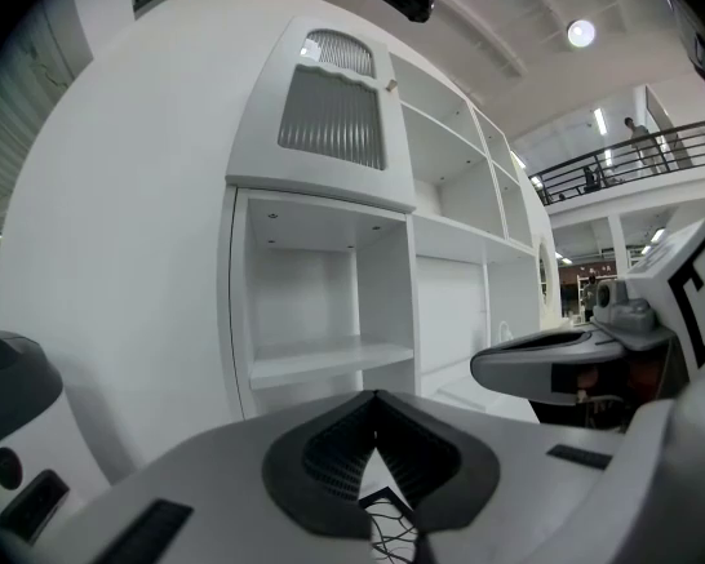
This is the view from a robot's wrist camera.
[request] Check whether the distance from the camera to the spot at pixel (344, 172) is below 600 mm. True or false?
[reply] True.
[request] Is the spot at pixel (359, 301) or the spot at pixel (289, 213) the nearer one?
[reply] The spot at pixel (289, 213).
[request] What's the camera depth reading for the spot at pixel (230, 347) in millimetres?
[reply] Roughly 203 mm.
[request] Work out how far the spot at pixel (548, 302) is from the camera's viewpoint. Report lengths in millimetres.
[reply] Roughly 1252 mm.
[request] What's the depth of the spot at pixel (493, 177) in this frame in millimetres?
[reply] Roughly 515 mm.
